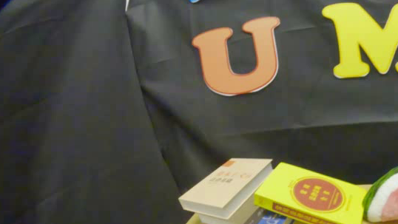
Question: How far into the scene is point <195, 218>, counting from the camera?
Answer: That's 681 millimetres.

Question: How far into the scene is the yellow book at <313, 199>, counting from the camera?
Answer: That's 465 millimetres.

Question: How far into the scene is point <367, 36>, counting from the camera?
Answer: That's 593 millimetres.

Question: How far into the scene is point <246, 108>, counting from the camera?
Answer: That's 841 millimetres.

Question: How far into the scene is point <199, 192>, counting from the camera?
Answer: That's 624 millimetres.

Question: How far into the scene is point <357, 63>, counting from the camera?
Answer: That's 624 millimetres.

